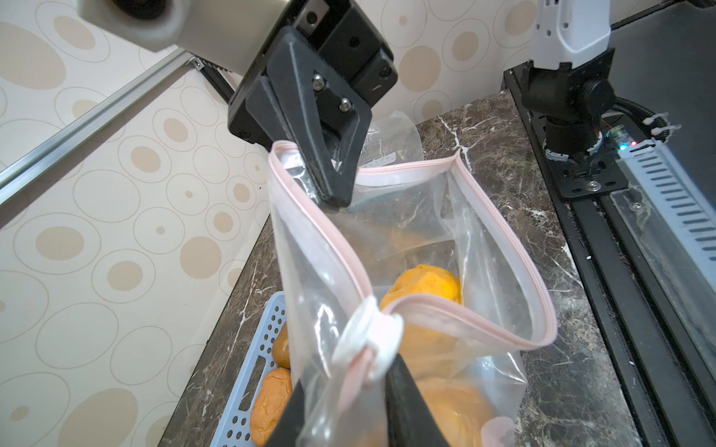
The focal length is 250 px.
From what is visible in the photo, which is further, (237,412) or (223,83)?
(223,83)

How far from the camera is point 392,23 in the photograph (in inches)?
23.19

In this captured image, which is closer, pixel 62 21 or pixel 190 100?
pixel 62 21

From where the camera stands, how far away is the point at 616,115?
375mm

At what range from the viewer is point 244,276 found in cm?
67.4

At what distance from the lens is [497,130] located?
509 millimetres

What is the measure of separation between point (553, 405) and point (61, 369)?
28.64 inches

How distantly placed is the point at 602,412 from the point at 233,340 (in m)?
0.594

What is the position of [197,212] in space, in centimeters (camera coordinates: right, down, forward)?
(-41.9, -2.6, 66.8)

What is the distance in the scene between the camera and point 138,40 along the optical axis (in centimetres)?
10.7

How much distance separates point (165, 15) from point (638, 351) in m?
0.425

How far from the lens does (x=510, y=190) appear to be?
0.415 m

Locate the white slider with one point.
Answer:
(377, 345)

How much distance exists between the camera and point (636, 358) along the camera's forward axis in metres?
0.240

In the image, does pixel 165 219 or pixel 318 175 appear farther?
pixel 165 219

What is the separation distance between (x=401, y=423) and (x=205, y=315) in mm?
719

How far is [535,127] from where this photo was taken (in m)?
0.449

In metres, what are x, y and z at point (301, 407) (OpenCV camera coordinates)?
(-0.015, 0.047, 0.068)
